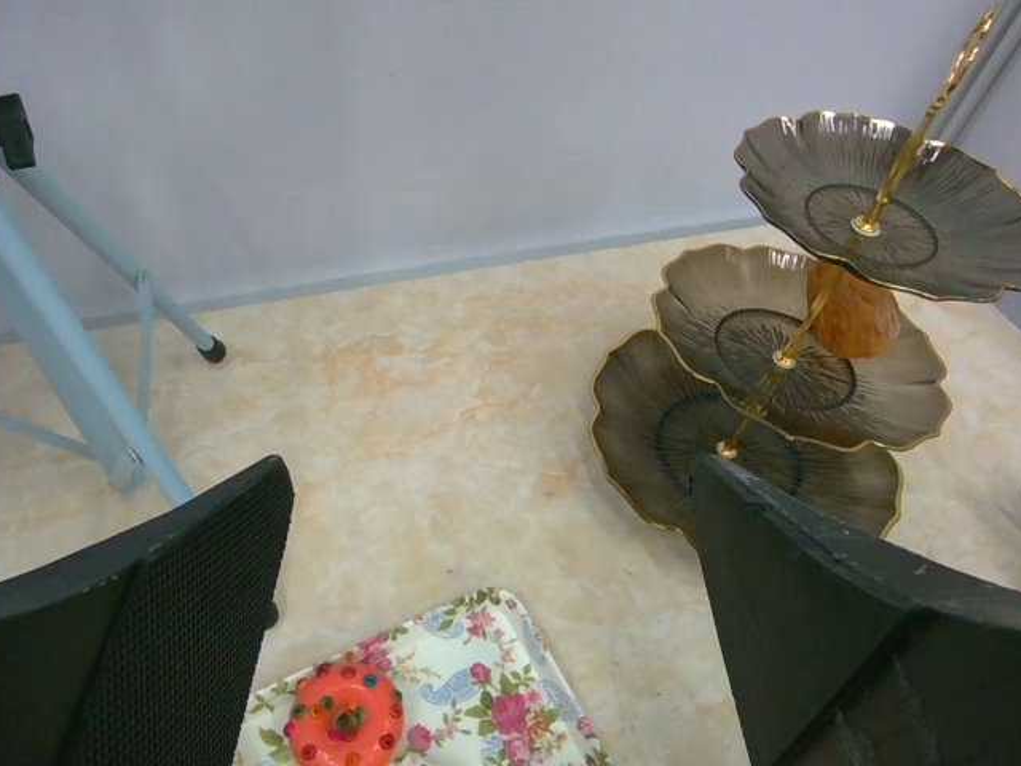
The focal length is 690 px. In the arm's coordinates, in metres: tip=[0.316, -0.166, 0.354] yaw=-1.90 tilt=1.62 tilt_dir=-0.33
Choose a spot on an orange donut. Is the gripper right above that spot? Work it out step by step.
Orange donut: at (345, 726)
Spot straight below the gripper: below the picture
Error right in the picture ~ -0.057 m
Error up in the picture ~ 0.036 m
Picture right, in the arm's axes = (cos(yaw), sin(yaw)) = (cos(-1.90), sin(-1.90)) = (-0.323, -0.946)
Picture up, in the arm's axes = (-sin(yaw), cos(yaw)) = (0.946, -0.323)
Move = error right * picture right + error up * picture up = -0.057 * (-0.323, -0.946) + 0.036 * (0.946, -0.323) = (0.052, 0.042) m
Target = tip + move = (0.316, -0.166) + (0.052, 0.042) = (0.368, -0.124) m
Distance to move = sqrt(0.052**2 + 0.042**2) = 0.067 m
Lined up (within 0.02 m)? 0.067 >= 0.02, so no
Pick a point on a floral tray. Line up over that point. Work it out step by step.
Floral tray: at (466, 661)
Spot straight below the gripper: below the picture
Error right in the picture ~ 0.013 m
Error up in the picture ~ 0.085 m
Picture right, in the arm's axes = (cos(yaw), sin(yaw)) = (cos(-1.90), sin(-1.90)) = (-0.323, -0.946)
Picture up, in the arm's axes = (-sin(yaw), cos(yaw)) = (0.946, -0.323)
Move = error right * picture right + error up * picture up = 0.013 * (-0.323, -0.946) + 0.085 * (0.946, -0.323) = (0.076, -0.040) m
Target = tip + move = (0.316, -0.166) + (0.076, -0.040) = (0.392, -0.206) m
Distance to move = sqrt(0.076**2 + (-0.040)**2) = 0.086 m
Already lined up (within 0.02 m)? 0.086 >= 0.02, so no
